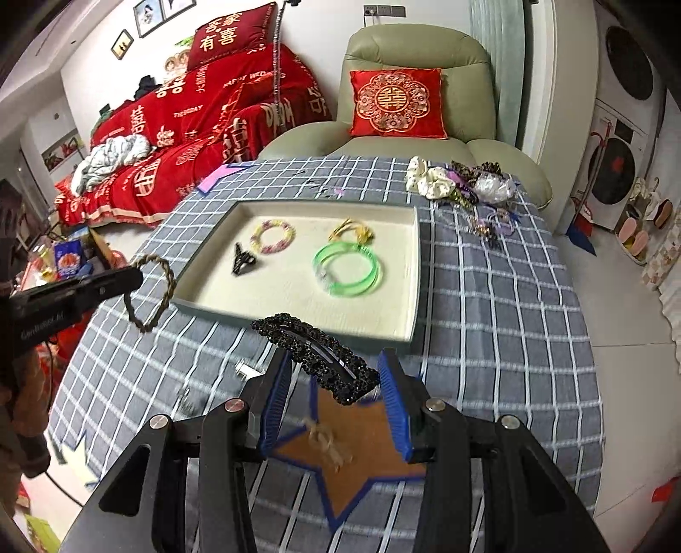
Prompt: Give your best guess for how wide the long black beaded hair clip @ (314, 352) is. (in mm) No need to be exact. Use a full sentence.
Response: The breadth of the long black beaded hair clip @ (314, 352) is about 21 mm.

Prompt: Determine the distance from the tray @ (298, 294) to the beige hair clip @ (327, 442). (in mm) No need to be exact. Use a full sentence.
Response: The beige hair clip @ (327, 442) lies at a distance from the tray of about 165 mm.

